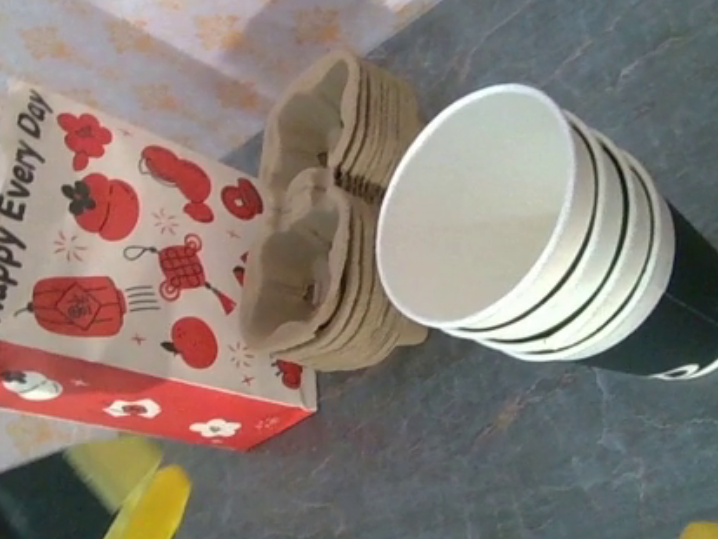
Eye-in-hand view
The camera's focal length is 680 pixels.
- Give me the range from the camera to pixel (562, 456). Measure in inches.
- roughly 14.1 inches
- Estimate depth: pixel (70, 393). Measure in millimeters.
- roughly 452 millimeters
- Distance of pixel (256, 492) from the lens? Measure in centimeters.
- roughly 56.0 centimeters
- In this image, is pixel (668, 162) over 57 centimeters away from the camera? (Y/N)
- N
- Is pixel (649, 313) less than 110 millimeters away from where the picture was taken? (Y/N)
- N
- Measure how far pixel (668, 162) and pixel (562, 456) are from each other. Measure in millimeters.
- roughly 164 millimeters
